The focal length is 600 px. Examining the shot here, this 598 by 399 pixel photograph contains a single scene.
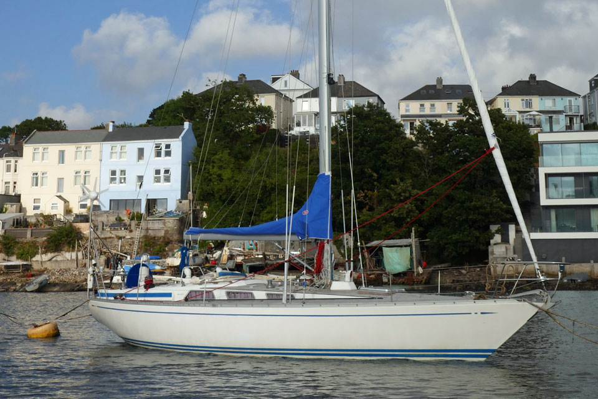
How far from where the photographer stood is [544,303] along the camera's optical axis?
14883 mm

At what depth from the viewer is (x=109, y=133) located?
213ft

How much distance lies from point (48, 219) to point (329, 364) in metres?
48.8

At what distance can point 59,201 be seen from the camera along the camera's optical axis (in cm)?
6303

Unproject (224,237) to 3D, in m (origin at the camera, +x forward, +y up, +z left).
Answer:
(18.58, -1.17, 2.32)

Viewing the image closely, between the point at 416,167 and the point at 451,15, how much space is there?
38.2 meters

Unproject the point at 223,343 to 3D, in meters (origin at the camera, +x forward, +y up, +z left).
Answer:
(16.59, -3.99, 2.11)

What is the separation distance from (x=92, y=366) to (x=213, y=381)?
4585 millimetres

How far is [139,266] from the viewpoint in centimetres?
1977

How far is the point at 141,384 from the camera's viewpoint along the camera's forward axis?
1477 cm

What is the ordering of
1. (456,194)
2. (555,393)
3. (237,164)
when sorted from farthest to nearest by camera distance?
(237,164)
(456,194)
(555,393)

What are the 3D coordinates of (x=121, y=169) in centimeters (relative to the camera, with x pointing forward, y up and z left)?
(6244, 316, 1862)

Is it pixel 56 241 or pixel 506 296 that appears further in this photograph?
pixel 56 241

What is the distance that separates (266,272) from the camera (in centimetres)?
3594

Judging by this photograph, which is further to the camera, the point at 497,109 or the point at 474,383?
the point at 497,109

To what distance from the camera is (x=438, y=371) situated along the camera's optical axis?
15.1m

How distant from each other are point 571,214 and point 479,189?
756cm

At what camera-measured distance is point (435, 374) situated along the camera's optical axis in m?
14.9

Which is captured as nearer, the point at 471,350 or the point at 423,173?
the point at 471,350

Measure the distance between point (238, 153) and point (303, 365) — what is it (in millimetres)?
48607

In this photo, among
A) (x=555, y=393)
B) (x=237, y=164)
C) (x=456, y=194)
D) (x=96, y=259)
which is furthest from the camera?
(x=237, y=164)

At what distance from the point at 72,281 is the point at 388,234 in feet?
88.5

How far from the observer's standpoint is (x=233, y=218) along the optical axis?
55.0 metres
